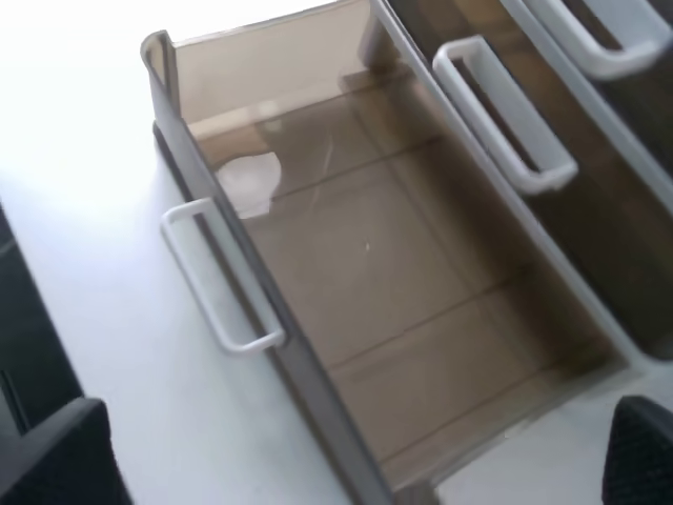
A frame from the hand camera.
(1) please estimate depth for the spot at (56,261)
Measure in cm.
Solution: Approximately 40.8 cm.
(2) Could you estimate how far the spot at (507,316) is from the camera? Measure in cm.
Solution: About 45.5 cm from the camera.
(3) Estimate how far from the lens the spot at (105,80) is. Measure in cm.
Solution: Roughly 46.2 cm from the viewpoint.
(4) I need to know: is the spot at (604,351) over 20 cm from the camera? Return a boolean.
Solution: true
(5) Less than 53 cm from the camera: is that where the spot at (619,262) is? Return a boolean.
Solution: true
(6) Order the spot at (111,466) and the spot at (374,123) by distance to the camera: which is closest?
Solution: Should be the spot at (111,466).
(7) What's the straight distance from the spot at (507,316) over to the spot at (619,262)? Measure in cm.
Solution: Just about 11.3 cm.
